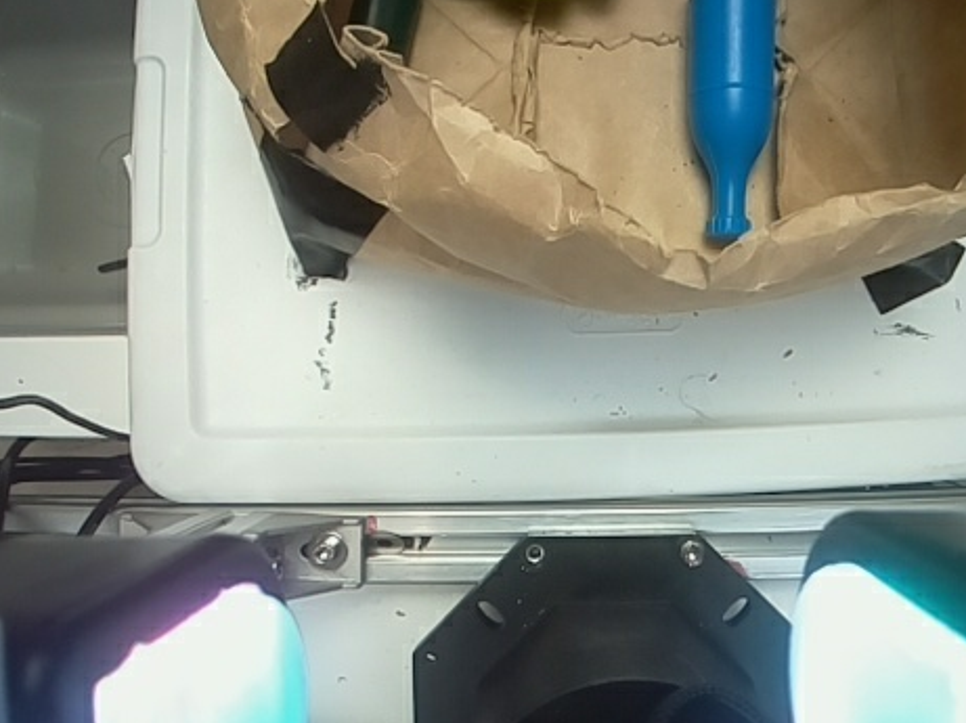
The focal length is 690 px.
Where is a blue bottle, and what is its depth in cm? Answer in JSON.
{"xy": [732, 1], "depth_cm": 26.4}
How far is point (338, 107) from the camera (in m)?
0.175
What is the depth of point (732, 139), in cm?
26.9
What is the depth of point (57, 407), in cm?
29.8
